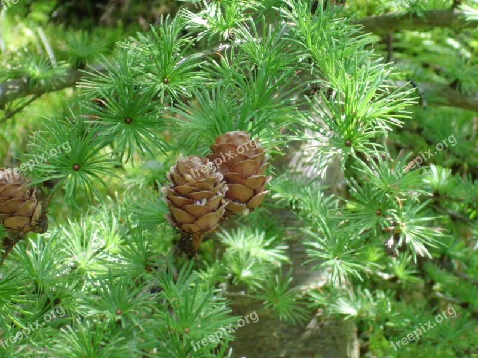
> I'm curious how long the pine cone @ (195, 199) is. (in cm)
3.5 centimeters
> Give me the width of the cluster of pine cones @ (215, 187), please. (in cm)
4.1 centimeters
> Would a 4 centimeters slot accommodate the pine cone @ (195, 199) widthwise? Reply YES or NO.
YES
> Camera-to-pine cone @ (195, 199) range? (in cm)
26.6 centimeters
